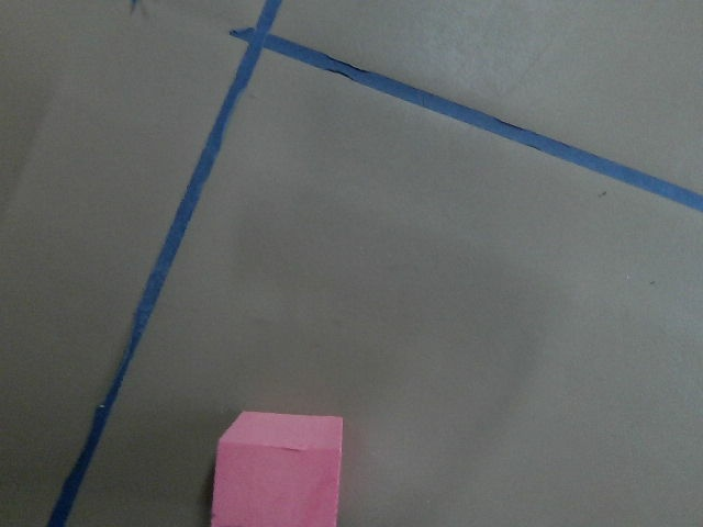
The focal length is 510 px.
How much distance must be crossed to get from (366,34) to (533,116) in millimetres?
119

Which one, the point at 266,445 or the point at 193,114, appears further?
the point at 193,114

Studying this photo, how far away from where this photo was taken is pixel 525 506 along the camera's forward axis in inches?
12.31

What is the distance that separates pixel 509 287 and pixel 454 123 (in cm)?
10.9

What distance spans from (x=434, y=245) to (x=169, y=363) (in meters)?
0.180

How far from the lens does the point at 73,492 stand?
308 millimetres

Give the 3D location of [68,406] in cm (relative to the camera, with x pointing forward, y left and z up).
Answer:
(31.1, 17.4, -8.9)

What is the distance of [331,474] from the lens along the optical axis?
25.1cm

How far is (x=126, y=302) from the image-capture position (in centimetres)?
31.5

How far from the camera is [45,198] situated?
318 millimetres

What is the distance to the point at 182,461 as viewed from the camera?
0.310 metres

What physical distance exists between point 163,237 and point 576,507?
306mm

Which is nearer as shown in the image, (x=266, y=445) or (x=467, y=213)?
(x=266, y=445)

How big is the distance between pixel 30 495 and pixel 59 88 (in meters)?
0.254

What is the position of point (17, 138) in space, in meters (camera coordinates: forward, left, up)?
(0.319, 0.212, 0.078)

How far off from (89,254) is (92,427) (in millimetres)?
107

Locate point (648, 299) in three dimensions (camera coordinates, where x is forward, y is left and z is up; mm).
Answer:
(320, -187, -24)

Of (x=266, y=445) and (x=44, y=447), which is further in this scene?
(x=44, y=447)

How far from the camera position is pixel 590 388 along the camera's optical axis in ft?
1.040

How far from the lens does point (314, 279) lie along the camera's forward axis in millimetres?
318

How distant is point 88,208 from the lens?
318 mm
